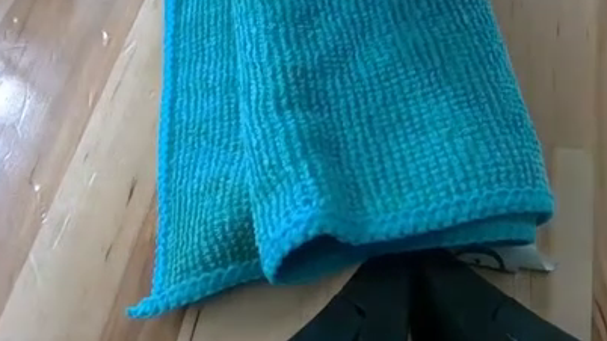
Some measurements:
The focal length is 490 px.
Measured from the camera, the point at column 177, row 14 is 14 centimetres away.
Measured from the camera, the point at column 405, row 79 is 11 centimetres away.
Measured from the camera, the point at column 166, row 65 is 13 centimetres away.
Measured from the camera, the point at column 340, row 326 is 6 centimetres away.
Measured from the camera, the point at column 464, row 9 is 11 centimetres away.
Measured from the camera, the point at column 580, row 118 is 11 centimetres away.
From where the picture was taken, the point at column 296, row 59 is about 11 centimetres away.
The point at column 166, row 65 and the point at column 340, row 326 sit about 9 centimetres from each other.
